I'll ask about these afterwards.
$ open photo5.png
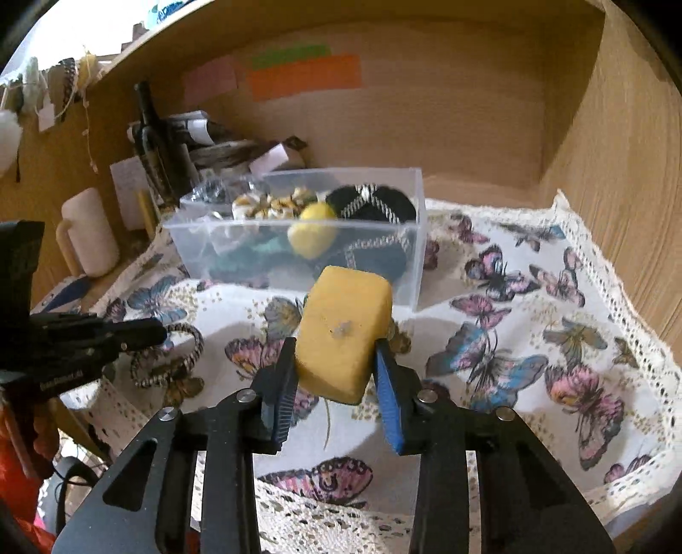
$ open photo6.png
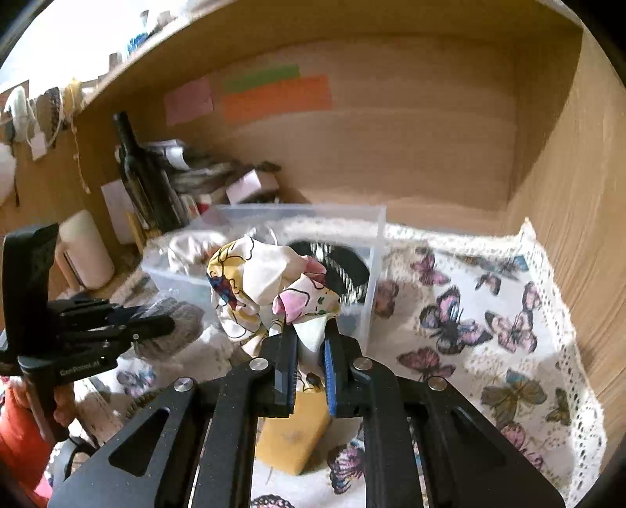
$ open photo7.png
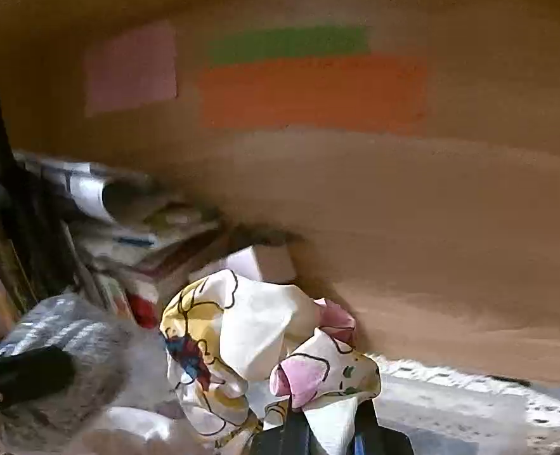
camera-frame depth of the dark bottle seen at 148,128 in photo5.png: 28.5 centimetres.
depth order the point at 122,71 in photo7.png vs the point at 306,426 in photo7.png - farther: The point at 122,71 in photo7.png.
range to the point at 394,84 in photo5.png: 32.8 centimetres.
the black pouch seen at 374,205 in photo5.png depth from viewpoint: 21.7 centimetres.
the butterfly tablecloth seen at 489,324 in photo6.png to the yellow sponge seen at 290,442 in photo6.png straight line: 21.4 centimetres.
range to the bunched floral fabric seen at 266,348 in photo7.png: 10.3 centimetres.
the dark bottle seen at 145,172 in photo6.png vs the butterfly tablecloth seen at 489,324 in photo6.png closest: The butterfly tablecloth.
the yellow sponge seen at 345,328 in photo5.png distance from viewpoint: 11.6 centimetres.
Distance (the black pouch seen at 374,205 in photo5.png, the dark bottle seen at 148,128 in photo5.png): 38.1 centimetres.
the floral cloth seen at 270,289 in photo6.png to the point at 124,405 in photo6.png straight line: 22.5 centimetres.
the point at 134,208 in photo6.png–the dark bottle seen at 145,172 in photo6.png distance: 6.8 centimetres.
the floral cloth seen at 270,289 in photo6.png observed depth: 9.4 centimetres.
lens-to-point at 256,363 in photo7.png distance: 10.2 centimetres.
